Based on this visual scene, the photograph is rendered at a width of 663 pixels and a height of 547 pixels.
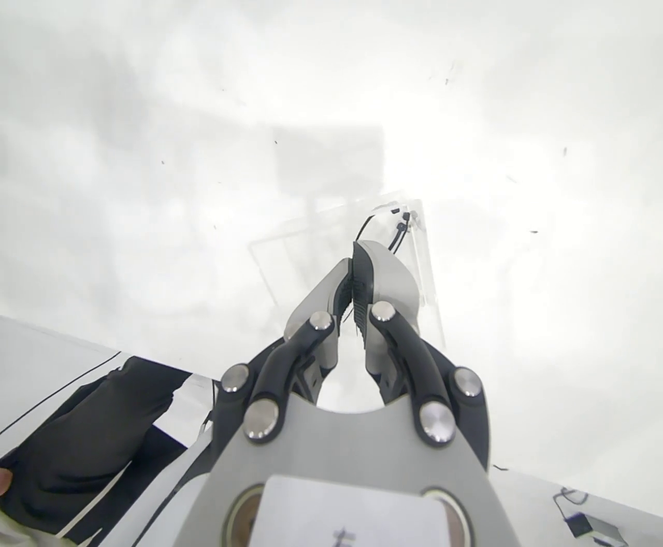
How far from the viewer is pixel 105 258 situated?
0.180m

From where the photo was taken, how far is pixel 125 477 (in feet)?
1.824

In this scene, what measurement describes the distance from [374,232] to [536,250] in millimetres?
108

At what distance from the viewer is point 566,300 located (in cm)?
16.4

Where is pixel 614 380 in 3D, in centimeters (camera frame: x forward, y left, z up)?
(18.7, -21.3, -10.1)

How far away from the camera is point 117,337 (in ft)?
0.694

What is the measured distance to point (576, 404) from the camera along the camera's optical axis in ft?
0.650

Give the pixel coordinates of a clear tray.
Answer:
(427, 271)

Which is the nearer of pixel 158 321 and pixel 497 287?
pixel 497 287

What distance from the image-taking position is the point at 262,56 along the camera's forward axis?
0.412 feet

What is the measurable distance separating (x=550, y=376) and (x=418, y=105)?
230mm

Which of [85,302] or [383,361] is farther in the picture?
[85,302]

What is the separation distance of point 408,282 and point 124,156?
0.195 meters

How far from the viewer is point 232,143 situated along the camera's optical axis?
142 mm

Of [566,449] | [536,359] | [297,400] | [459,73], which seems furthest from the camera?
[566,449]

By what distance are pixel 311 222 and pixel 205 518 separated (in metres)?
0.134

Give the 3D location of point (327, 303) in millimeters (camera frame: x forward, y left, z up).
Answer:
(93, 10, -19)

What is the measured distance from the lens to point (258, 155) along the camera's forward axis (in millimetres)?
144
